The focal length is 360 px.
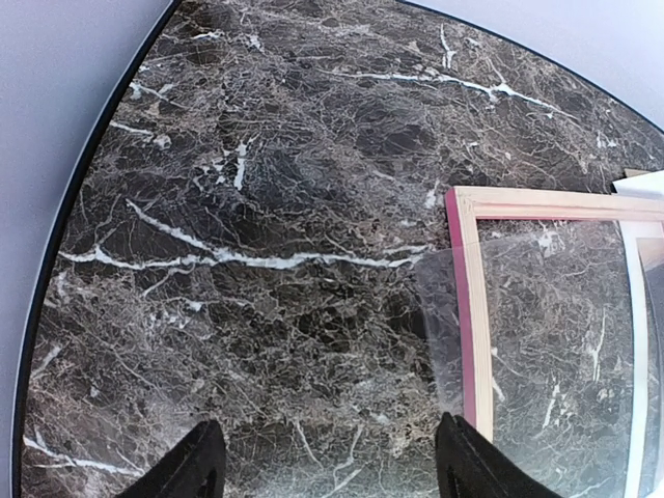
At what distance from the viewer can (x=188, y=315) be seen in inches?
9.07

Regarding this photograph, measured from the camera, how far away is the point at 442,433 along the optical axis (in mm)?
89

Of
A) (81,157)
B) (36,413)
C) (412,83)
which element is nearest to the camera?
(36,413)

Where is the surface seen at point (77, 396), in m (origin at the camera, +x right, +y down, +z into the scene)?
(-0.183, 0.109, 0.206)

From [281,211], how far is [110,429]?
207mm

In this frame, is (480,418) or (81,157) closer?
(480,418)

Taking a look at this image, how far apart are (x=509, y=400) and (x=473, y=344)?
0.069m

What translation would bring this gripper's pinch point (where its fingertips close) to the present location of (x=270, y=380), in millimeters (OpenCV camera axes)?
(-38, 33, 133)

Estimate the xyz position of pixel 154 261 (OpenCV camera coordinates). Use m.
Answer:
(-0.121, 0.008, 0.236)

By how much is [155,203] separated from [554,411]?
14.36 inches

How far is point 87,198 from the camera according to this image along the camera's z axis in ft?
0.792

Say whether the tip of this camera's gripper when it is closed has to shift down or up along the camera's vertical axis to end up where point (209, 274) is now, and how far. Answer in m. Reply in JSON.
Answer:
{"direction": "up", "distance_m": 0.037}

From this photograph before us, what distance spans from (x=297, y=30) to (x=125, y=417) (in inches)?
14.25

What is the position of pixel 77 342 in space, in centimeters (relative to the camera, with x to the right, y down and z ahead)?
(-18.3, 6.9, 21.5)

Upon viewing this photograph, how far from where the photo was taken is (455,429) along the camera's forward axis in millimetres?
80

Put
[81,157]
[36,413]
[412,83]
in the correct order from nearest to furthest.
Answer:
[36,413]
[81,157]
[412,83]

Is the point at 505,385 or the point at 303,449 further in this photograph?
the point at 505,385

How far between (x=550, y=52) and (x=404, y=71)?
0.241 metres

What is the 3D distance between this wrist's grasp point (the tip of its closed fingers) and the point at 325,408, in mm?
142

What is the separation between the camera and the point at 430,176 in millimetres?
272

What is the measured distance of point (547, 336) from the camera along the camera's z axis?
0.823 feet

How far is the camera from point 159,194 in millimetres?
248

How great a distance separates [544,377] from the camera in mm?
242

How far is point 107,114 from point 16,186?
0.106 m

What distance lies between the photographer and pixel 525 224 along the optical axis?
273 mm

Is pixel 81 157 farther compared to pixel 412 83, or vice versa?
pixel 412 83

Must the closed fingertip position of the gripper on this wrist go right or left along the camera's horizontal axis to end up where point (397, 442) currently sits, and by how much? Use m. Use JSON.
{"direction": "right", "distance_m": 0.050}
